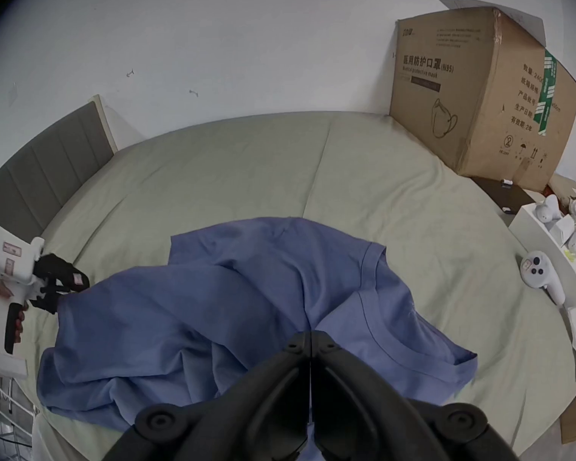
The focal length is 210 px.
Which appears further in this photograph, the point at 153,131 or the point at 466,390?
the point at 153,131

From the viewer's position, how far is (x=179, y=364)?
0.189m

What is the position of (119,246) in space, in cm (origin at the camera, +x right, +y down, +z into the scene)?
(-34.0, 2.4, 34.8)

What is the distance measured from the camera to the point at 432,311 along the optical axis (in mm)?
210

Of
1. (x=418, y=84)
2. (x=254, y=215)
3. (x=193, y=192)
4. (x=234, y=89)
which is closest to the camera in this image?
(x=254, y=215)

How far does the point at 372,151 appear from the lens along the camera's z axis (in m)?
0.531

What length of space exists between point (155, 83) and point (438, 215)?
1.248 meters

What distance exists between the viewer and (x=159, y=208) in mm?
418

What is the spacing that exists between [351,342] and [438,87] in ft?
2.462

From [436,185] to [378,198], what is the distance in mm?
177

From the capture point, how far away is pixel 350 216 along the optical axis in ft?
1.122

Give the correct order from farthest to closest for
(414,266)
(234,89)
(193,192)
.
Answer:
(234,89), (193,192), (414,266)

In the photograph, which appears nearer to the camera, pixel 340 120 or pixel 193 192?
pixel 193 192

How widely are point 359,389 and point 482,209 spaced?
50.8 centimetres

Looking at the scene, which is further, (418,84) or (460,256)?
(418,84)

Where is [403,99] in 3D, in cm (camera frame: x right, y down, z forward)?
(46.8, -56.3, 70.9)

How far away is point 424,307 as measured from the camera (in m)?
0.217

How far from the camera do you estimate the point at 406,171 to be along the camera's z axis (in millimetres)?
451

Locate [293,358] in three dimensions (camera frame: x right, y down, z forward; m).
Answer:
(0.002, 0.052, 0.078)

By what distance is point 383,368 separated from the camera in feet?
0.537

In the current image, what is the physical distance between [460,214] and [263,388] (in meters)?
0.455

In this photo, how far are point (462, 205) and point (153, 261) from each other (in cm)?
60.4

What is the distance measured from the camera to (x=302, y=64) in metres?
0.763
